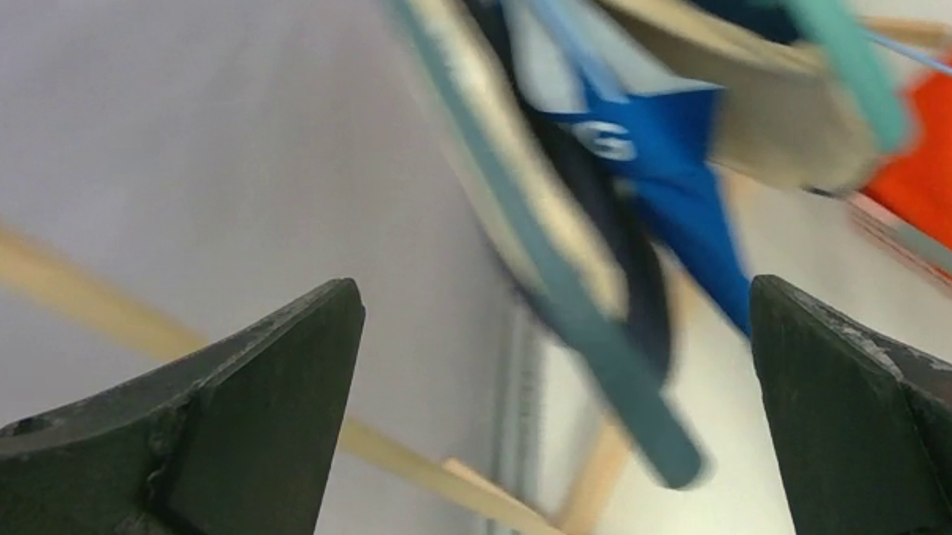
Measured along the approach axis, the fingertips are short of the blue brief at x=678, y=160 by 2.9 inches.
Measured left/right from the fingertips, the blue brief at x=678, y=160 sits 1.6 inches right.
